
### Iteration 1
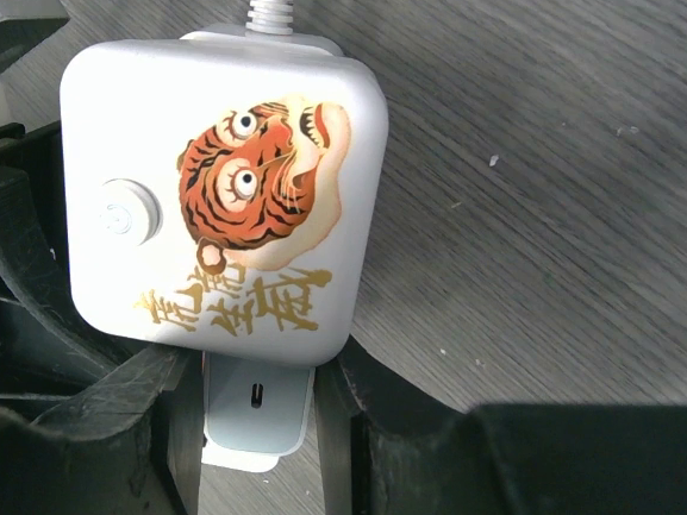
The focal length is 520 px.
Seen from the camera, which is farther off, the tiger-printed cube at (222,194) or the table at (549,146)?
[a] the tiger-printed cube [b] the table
[b] the table
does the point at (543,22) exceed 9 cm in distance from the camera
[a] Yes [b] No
[a] Yes

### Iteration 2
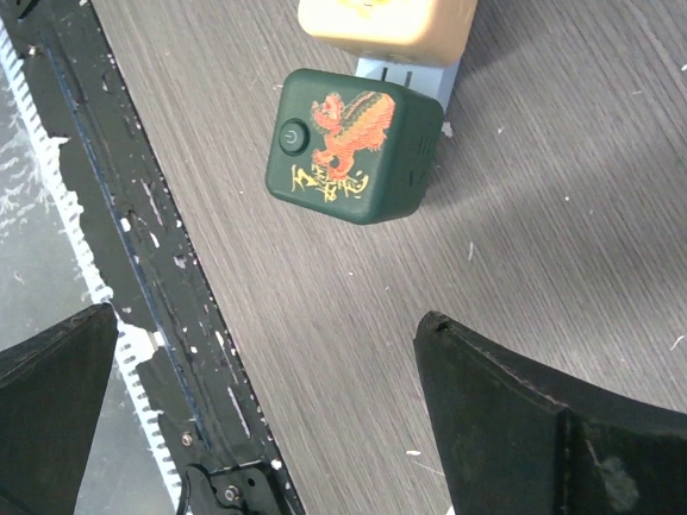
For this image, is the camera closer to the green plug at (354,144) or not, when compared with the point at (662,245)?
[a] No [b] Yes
[b] Yes
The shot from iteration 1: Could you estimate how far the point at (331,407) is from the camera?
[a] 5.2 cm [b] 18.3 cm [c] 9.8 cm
[c] 9.8 cm
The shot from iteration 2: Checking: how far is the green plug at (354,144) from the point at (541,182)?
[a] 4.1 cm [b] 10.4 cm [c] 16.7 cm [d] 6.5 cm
[b] 10.4 cm

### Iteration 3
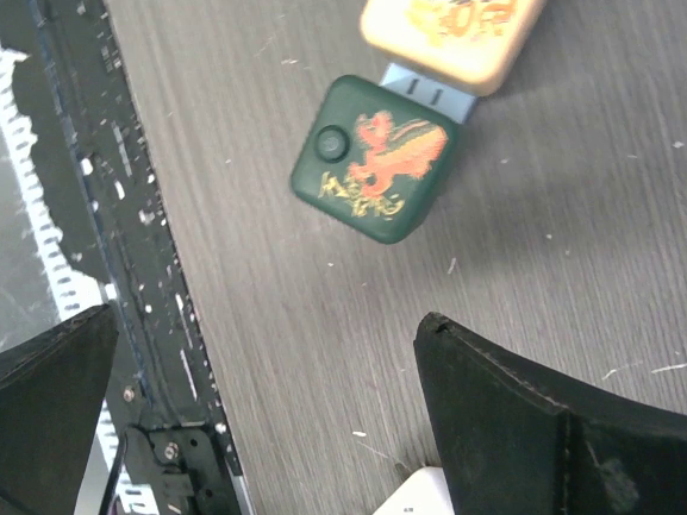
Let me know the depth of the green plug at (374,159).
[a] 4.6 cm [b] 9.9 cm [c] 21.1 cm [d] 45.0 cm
[c] 21.1 cm
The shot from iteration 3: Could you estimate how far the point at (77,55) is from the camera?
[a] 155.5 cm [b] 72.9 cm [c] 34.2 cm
[c] 34.2 cm
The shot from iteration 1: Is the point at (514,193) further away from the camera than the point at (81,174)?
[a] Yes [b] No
[a] Yes
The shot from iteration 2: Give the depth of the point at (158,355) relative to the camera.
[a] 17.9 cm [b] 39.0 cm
[b] 39.0 cm
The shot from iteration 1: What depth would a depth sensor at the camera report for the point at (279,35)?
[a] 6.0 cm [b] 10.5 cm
[b] 10.5 cm
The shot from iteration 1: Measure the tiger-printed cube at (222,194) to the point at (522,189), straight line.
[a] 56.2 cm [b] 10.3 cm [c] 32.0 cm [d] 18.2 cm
[b] 10.3 cm
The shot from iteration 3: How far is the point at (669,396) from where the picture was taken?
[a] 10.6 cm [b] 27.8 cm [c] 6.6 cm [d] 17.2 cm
[b] 27.8 cm
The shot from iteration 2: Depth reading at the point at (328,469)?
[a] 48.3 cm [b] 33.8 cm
[b] 33.8 cm
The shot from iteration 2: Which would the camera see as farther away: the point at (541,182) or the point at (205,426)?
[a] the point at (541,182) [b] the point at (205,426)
[b] the point at (205,426)
